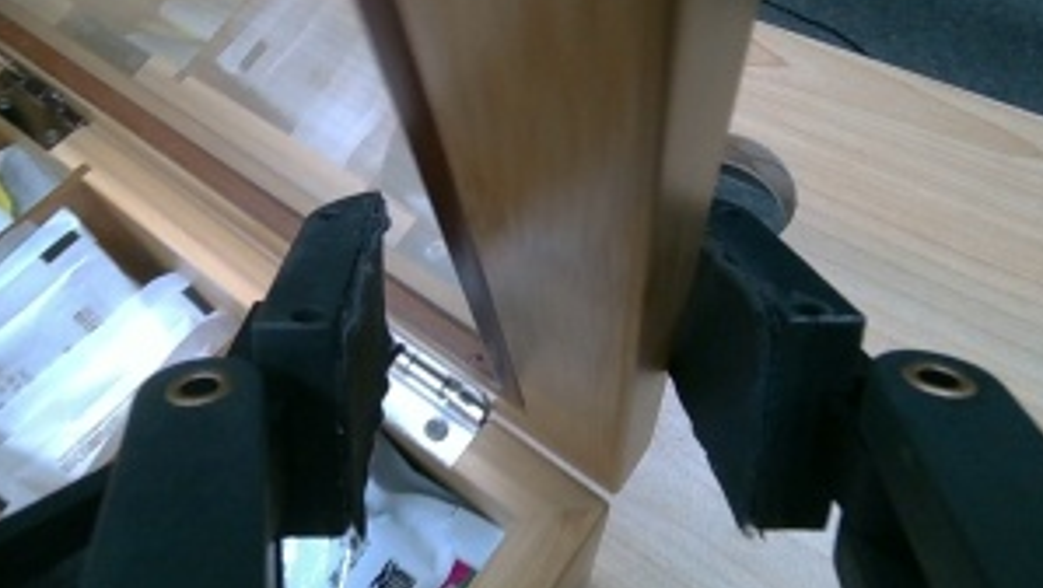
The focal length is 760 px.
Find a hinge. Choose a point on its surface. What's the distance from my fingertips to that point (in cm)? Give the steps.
Where the fingertips would meet: at (520, 254), depth ≈ 11.2 cm
Hinge: at (439, 407), depth ≈ 15.0 cm
Forward = object depth - fingertip depth = 15.0 - 11.2 = 3.8 cm
Right of the fingertips ≈ -1.3 cm
Down from the fingertips ≈ 3.3 cm
Total distance = sqrt(forward^2 + right^2 + down^2) = sqrt(3.8^2 + (-1.3)^2 + 3.3^2) = 5.2 cm
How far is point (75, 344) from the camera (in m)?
0.191
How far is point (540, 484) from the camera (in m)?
0.139
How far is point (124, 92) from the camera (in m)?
0.198
